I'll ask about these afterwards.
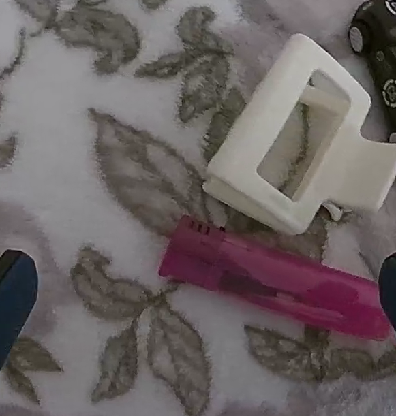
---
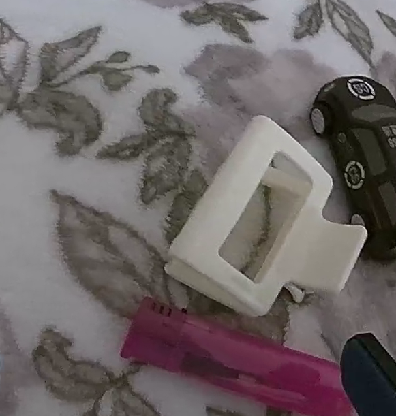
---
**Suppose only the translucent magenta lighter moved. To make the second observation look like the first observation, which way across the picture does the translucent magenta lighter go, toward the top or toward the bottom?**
toward the top

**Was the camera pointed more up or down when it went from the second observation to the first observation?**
down

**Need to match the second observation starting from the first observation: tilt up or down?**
up

